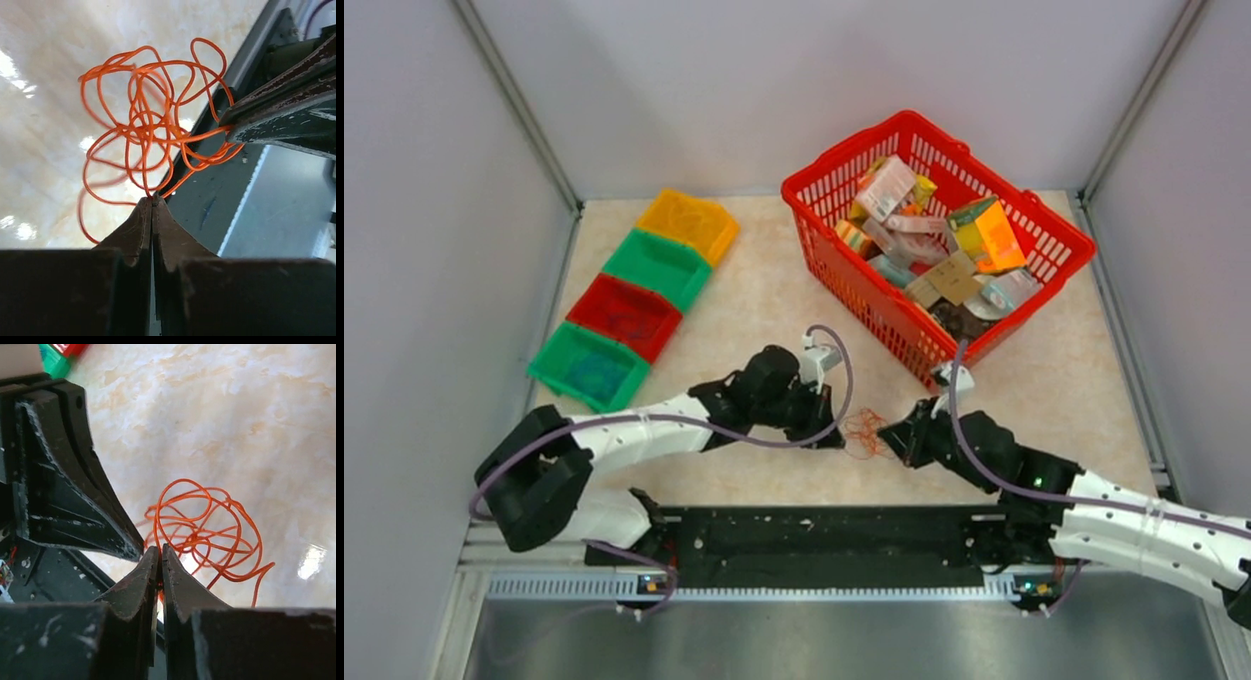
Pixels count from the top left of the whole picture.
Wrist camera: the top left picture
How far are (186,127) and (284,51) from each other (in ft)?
0.572

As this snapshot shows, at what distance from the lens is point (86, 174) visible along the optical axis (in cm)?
20.4

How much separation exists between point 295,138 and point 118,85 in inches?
5.44

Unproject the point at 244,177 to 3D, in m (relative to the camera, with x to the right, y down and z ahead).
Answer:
(0.099, 0.013, 0.366)

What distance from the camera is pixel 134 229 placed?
0.097 metres

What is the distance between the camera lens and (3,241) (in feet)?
0.545

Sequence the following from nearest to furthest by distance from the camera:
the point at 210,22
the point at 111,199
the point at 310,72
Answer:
the point at 310,72 → the point at 111,199 → the point at 210,22

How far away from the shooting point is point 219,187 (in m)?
0.330

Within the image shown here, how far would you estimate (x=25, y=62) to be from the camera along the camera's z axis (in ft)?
0.540

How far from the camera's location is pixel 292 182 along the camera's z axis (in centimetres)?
49.1

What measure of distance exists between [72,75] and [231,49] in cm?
21.1

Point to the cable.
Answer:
(150, 126)

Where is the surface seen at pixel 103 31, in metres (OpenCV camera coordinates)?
(-0.049, -0.102, 0.201)

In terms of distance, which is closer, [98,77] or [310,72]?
[310,72]

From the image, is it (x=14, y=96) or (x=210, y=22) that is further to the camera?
(x=210, y=22)

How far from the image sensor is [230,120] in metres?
0.127

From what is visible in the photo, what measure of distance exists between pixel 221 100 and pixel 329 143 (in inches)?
7.12

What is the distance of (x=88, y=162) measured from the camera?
20.5cm
